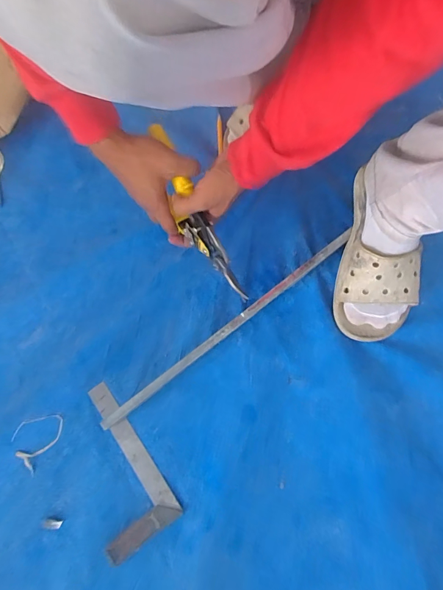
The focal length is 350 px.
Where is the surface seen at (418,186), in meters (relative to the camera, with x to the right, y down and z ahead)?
(0.212, -0.117, 0.381)

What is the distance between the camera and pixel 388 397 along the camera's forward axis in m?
0.48

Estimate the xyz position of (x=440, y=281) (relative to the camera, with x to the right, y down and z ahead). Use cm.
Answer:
(33.1, -2.1, 53.7)

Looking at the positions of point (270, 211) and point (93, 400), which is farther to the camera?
point (270, 211)

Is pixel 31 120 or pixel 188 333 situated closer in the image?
pixel 188 333

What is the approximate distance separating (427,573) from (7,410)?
22.49 inches

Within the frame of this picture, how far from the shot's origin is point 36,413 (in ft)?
1.60

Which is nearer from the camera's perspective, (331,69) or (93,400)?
(331,69)

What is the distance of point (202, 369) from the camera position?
51.5 cm

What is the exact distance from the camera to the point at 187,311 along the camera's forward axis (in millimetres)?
538

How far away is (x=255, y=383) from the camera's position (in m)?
0.50

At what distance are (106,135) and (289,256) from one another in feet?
1.02

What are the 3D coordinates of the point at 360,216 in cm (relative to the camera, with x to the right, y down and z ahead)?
(19.9, -11.2, 50.7)

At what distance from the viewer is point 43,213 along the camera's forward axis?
1.988 feet

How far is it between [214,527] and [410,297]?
0.40 metres

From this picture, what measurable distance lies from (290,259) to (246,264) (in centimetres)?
6.9

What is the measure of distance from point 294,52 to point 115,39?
0.23 meters

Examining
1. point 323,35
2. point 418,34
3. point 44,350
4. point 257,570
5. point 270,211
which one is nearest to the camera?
point 418,34

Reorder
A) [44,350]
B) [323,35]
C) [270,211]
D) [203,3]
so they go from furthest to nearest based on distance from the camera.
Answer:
[270,211] → [44,350] → [323,35] → [203,3]

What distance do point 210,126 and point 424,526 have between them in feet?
2.24

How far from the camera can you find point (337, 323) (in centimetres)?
51.0

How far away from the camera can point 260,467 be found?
465 mm

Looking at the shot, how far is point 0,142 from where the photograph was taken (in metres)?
0.62
